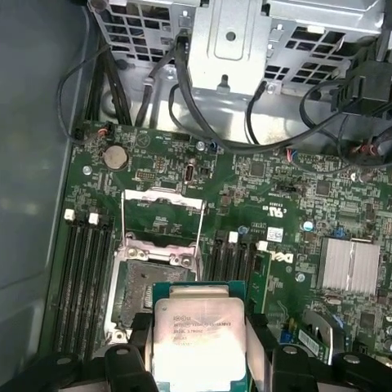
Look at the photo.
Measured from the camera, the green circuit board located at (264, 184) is 11.1in away.
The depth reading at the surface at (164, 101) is 11.8in.
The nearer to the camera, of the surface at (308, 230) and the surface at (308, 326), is the surface at (308, 326).
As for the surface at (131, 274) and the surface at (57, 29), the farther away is the surface at (131, 274).
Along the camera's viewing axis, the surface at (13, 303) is 8.7in out.
